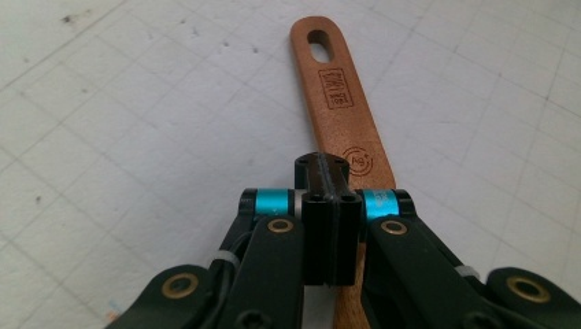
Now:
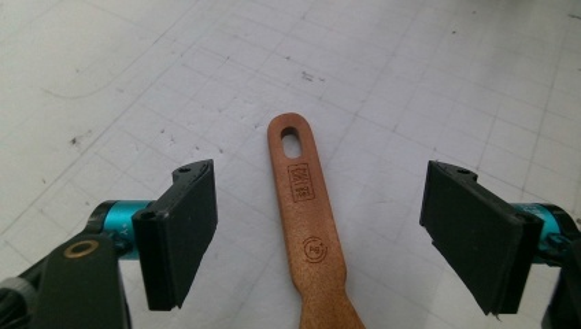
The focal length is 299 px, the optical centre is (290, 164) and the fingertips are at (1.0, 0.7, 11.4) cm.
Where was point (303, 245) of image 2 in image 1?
[344, 155]
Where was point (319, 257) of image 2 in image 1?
[365, 169]
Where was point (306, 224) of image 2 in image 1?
[345, 133]
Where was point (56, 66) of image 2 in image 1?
out of view
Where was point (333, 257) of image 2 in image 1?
[380, 169]
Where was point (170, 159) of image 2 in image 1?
[192, 53]
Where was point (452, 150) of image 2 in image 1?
[520, 77]
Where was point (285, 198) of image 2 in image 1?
[319, 104]
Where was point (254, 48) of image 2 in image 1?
out of view
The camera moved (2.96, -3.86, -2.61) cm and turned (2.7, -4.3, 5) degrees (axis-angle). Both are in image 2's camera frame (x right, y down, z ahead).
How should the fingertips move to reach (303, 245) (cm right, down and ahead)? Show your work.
Match in image 1: (344, 155)
Lens distortion: small
Without the rotation = (344, 155) rotated by (-2.7, 4.3, -5) degrees = (367, 163)
Disparity in y = 163 - 245 = -82 px
Pixels from centre = 163 - 164 = -1 px
Depth = (focal length · move down - pixels from centre · move ahead) / disparity = (299 · (-3.86) - (-1) · (-2.61)) / (-82) = (-1154.14 - 2.61) / (-82) = -1156.75 / (-82) = 14.1 cm
Right of the camera = (x - centre x) · depth / focal length = (303 - 290) · 14.1 / 299 = 0.6 cm
Down from the camera = (y - centre y) · depth / focal length = (245 - 164) · 14.1 / 299 = 3.8 cm
Offset = (right, down, depth) - fingertips = (0.6, 3.8, 14.1) - (1.0, 0.7, 11.4) = (-0.4, 3.1, 2.7) cm
Between the fingers? no
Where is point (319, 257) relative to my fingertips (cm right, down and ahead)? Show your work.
Match in image 1: (365, 169)
Lens distortion: small
Without the rotation = (365, 169) rotated by (-2.7, 4.3, -5) degrees = (390, 176)
Disparity in y = 176 - 257 = -81 px
Pixels from centre = 176 - 164 = 12 px
Depth = (focal length · move down - pixels from centre · move ahead) / disparity = (299 · (-3.86) - 12 · (-2.61)) / (-81) = (-1154.14 - (-31.32)) / (-81) = -1122.82 / (-81) = 13.9 cm
Right of the camera = (x - centre x) · depth / focal length = (319 - 290) · 13.9 / 299 = 1.3 cm
Down from the camera = (y - centre y) · depth / focal length = (257 - 164) · 13.9 / 299 = 4.3 cm
Offset = (right, down, depth) - fingertips = (1.3, 4.3, 13.9) - (1.0, 0.7, 11.4) = (0.3, 3.6, 2.5) cm
Between the fingers? no
